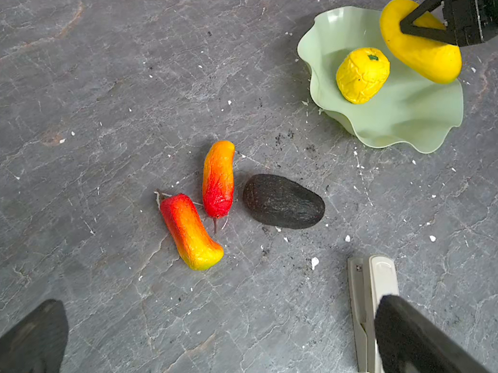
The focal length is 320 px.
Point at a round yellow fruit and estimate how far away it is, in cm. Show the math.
Pixel: (361, 77)
Edges: (344, 59), (380, 88)
Apparent size = sqrt((380 - 344)**2 + (88 - 59)**2) = 46 px
Real size ~ 6.0 cm
Depth = focal length * real size / apparent size = 320 * 6.0 / 46 = 41.7 cm
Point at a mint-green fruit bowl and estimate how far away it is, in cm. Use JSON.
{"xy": [415, 109], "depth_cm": 46.2}
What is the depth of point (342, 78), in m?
0.454
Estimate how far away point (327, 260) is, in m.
0.365
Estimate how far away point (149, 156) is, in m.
0.388
